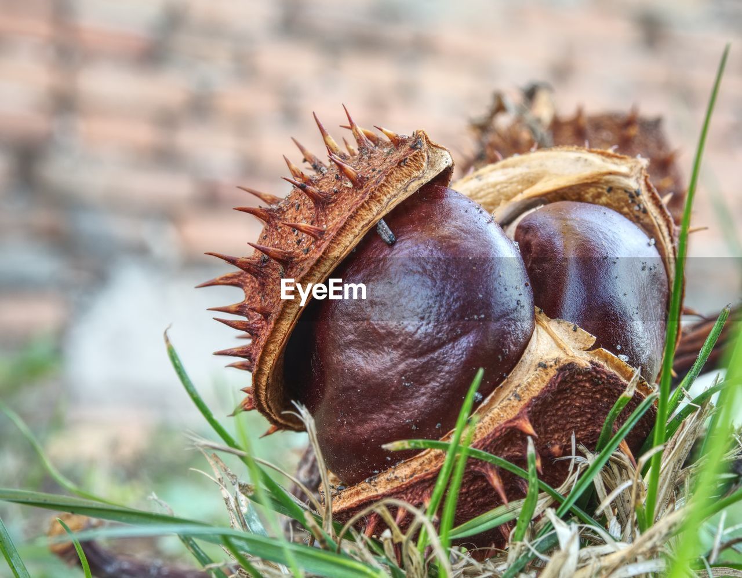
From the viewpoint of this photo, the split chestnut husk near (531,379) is 129 mm away.
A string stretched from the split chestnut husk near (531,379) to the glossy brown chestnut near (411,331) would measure 16 mm.
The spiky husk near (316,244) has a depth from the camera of 134 mm.
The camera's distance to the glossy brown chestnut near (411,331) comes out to 130 mm.
